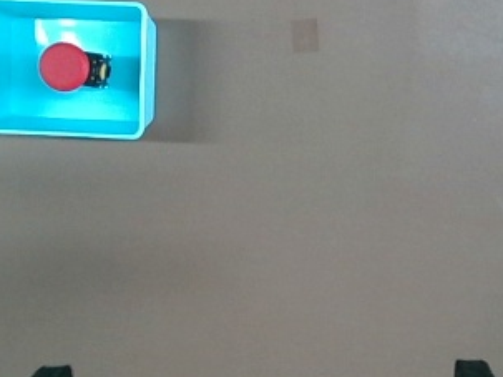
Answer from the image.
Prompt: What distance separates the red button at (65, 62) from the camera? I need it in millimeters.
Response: 498 millimeters.

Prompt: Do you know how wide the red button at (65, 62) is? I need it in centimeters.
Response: 3.7 centimeters.

